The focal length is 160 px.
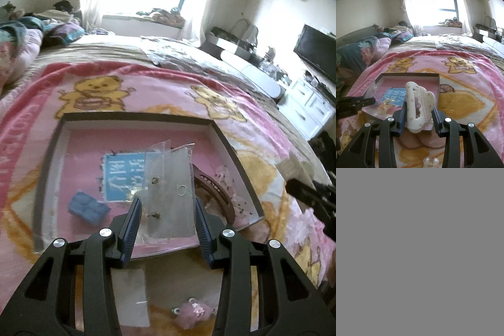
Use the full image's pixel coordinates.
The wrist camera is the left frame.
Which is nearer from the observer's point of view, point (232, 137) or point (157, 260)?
point (157, 260)

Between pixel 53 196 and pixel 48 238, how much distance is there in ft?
0.196

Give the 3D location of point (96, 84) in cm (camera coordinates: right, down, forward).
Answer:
(-19.6, -23.0, 36.2)

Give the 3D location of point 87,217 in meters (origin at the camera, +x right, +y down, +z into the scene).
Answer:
(-0.088, 0.055, 0.153)

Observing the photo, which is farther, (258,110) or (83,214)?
(258,110)

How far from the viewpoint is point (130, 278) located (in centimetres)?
13.1

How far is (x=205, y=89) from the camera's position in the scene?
1.715 feet

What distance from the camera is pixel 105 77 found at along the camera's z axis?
38.9 cm

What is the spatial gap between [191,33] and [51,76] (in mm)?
2579

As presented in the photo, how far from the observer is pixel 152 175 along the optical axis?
0.123 metres

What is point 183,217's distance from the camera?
0.108 m

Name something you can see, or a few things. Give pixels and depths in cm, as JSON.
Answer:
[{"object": "earring bag", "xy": [169, 185], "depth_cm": 12.0}, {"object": "pink floor", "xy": [138, 140], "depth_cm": 27.4}, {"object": "box", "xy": [231, 152], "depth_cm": 27.8}, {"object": "blue rectangular card", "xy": [122, 178], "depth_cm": 21.9}]

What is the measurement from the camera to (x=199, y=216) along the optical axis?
0.098 metres

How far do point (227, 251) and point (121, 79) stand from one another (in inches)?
19.32

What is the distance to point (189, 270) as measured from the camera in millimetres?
167

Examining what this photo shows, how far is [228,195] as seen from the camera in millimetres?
217

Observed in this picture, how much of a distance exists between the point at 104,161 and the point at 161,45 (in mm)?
1130
